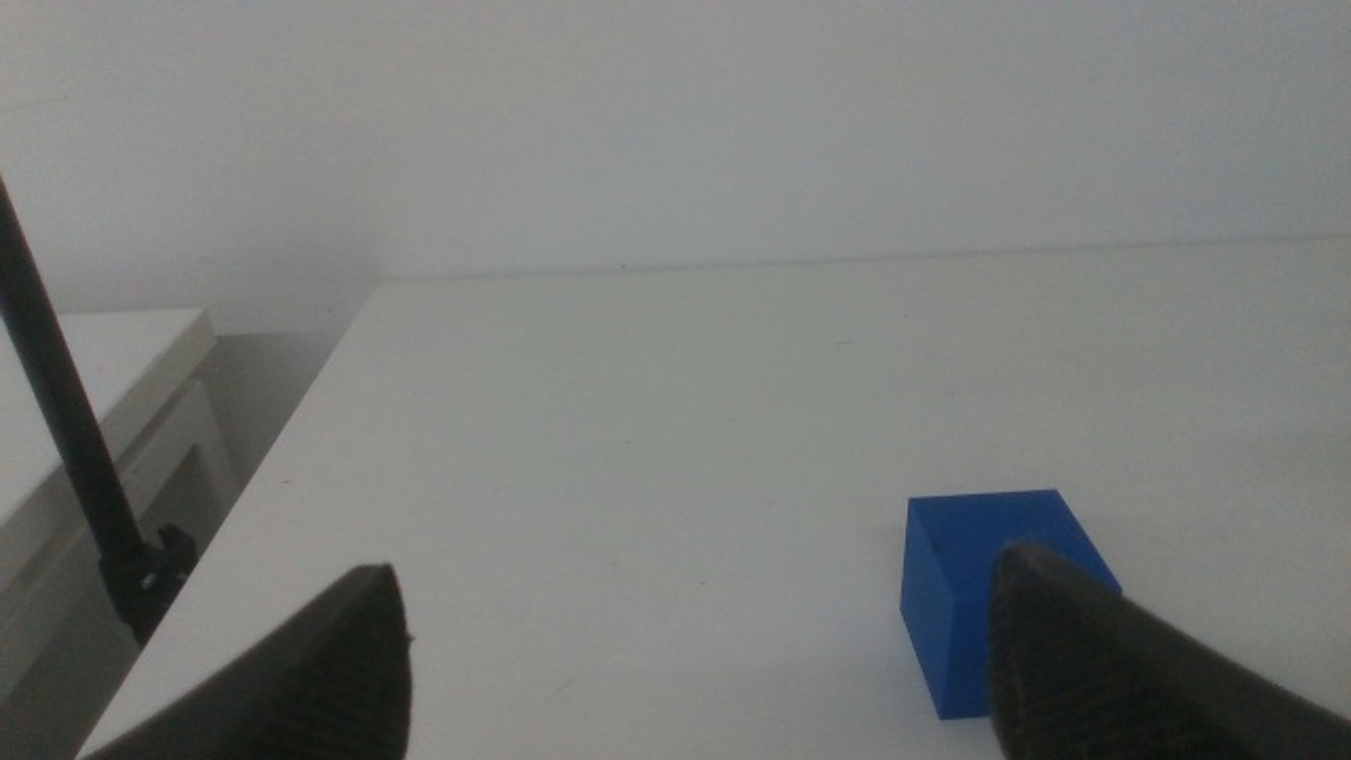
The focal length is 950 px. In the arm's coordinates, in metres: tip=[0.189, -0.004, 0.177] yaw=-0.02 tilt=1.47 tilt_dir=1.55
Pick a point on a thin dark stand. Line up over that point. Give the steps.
Thin dark stand: pixel (74, 423)
Going straight down, the gripper lands: below the picture
Error right in the picture ~ -0.284 m
Error up in the picture ~ 0.293 m
Picture right, in the arm's axes = (cos(yaw), sin(yaw)) = (cos(-0.02), sin(-0.02)) = (1.000, -0.020)
Picture up, in the arm's axes = (-sin(yaw), cos(yaw)) = (0.020, 1.000)
Move = error right * picture right + error up * picture up = -0.284 * (1.000, -0.020) + 0.293 * (0.020, 1.000) = (-0.278, 0.299) m
New position = tip + move = (0.189, -0.004) + (-0.278, 0.299) = (-0.089, 0.295) m
Length of the move = sqrt((-0.278)**2 + 0.299**2) = 0.408 m
Lined up to begin with (within 0.02 m)? 0.408 >= 0.02, so no
